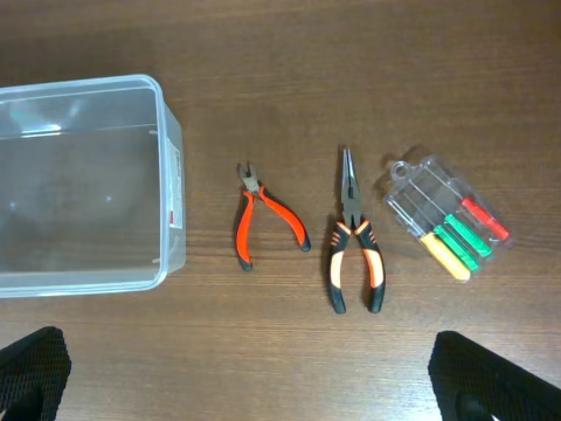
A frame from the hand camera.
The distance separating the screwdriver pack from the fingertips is 35 centimetres.
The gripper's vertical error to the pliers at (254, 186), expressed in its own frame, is 7 centimetres down.
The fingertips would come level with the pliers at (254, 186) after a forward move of 30 centimetres.
